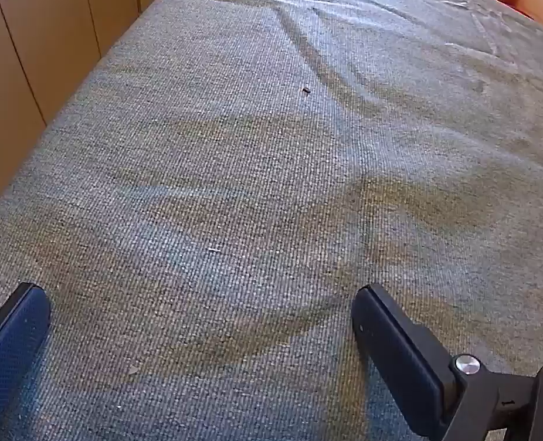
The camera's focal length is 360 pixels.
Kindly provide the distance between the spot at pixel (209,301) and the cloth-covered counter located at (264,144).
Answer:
2.8 in
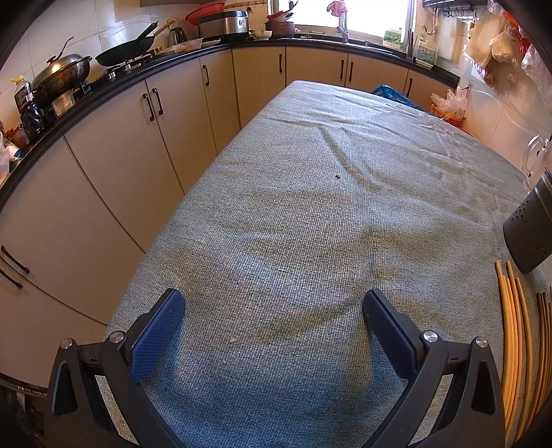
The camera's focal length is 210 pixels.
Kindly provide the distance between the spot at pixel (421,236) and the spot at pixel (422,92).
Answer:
52.3 in
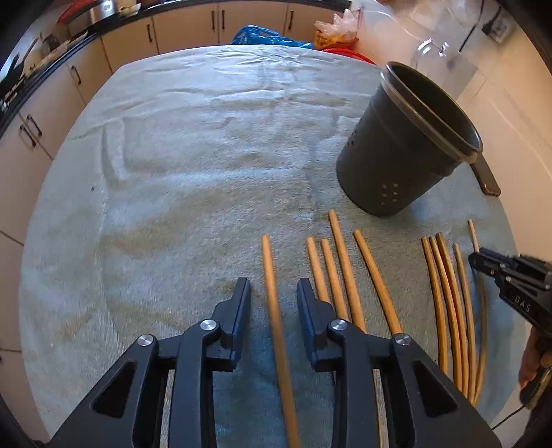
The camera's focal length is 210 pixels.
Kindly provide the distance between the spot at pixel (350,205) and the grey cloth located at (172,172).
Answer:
5.8 in
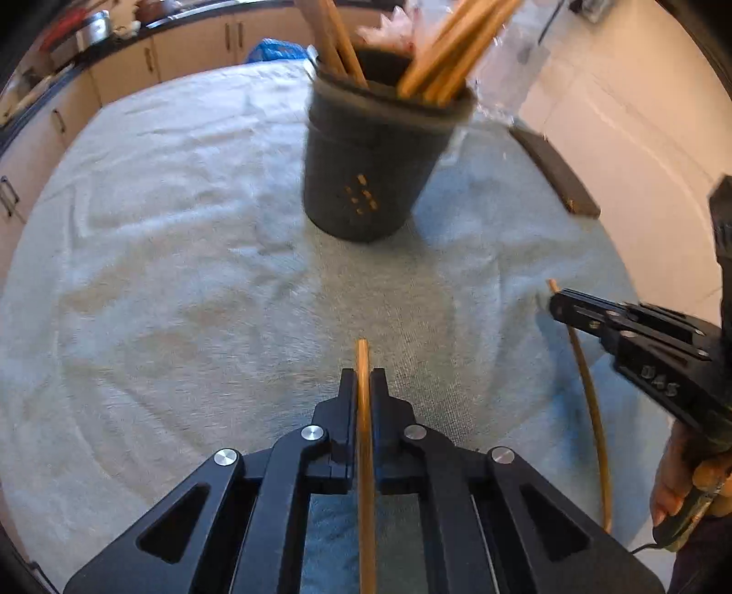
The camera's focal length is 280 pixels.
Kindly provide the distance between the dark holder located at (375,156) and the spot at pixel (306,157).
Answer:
1.9 in
